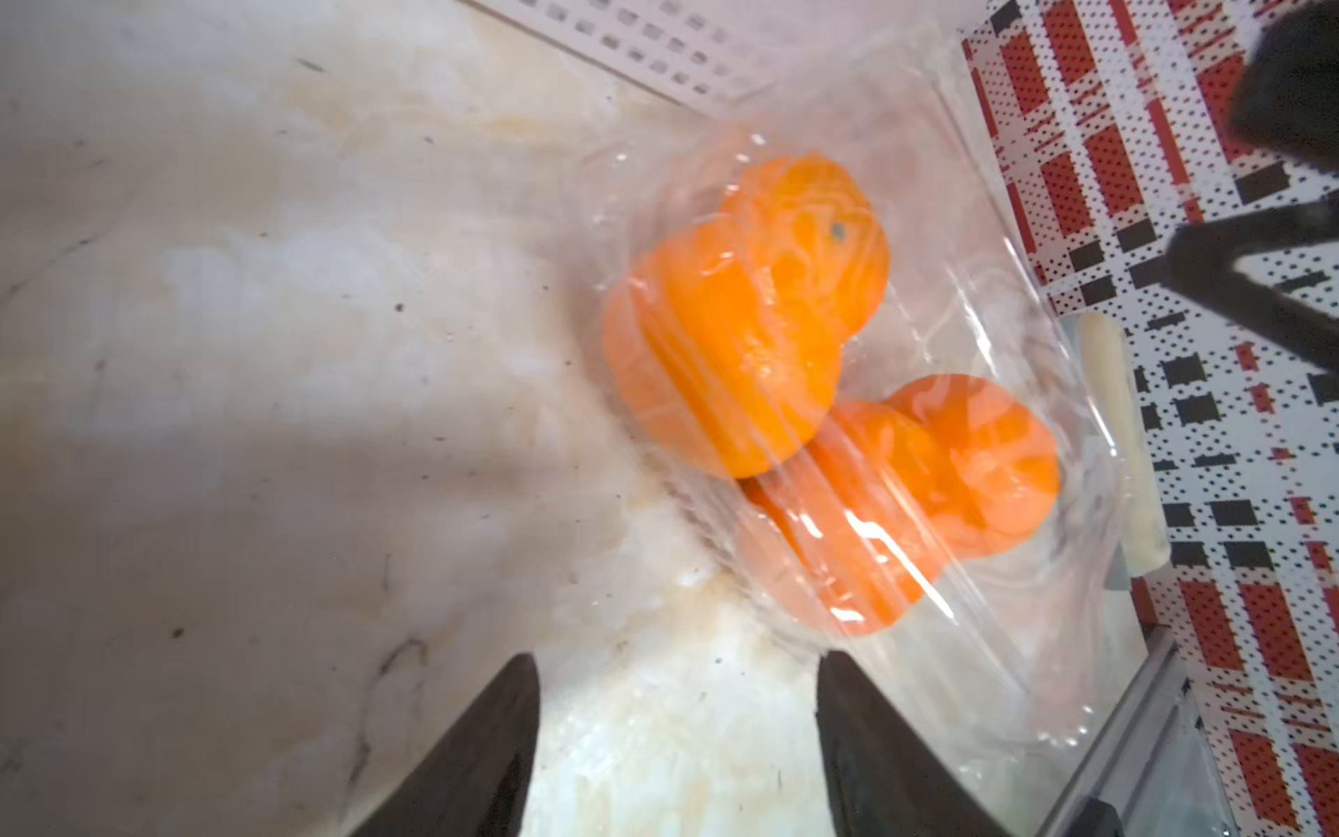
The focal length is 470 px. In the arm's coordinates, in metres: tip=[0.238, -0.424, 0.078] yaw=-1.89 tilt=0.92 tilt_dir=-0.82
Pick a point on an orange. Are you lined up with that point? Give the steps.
Orange: pixel (811, 242)
Spot straight below the gripper: (567, 643)
Gap right in the image ≈ 0.041 m
Gap up in the image ≈ 0.106 m
Image right, in the arm's axes = (cos(yaw), sin(yaw)) = (cos(-1.89), sin(-1.89)) = (-0.314, -0.949)
Image up, in the arm's axes = (-sin(yaw), cos(yaw)) = (0.949, -0.314)
Move = gap right · image right + gap up · image up = 0.041 · (-0.314, -0.949) + 0.106 · (0.949, -0.314) = (0.088, -0.072) m
Target = tip + move = (0.238, -0.424) + (0.088, -0.072) = (0.326, -0.496) m
Length of the move = √(0.088² + (-0.072)²) = 0.114 m
Lined up (within 0.02 m)? 0.114 ≥ 0.02, so no
